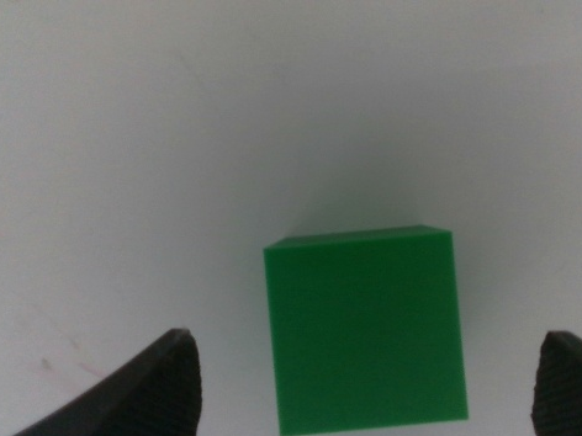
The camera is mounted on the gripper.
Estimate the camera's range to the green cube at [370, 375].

approximately 147 millimeters

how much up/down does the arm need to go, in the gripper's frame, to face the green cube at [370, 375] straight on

down 18 millimeters

